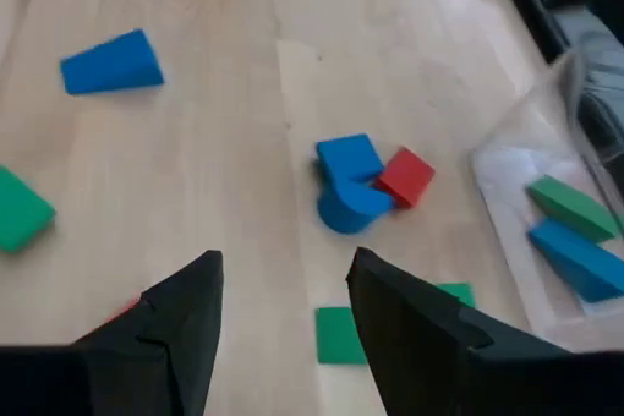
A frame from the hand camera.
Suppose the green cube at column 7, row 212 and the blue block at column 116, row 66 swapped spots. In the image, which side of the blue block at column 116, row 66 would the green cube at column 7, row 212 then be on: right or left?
right
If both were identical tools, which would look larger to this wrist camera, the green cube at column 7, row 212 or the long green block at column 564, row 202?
the green cube
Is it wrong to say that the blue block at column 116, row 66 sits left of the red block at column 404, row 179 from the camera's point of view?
no
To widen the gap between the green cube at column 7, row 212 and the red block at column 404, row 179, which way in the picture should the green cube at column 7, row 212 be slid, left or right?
left
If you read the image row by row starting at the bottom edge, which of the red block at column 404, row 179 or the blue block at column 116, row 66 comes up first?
the red block
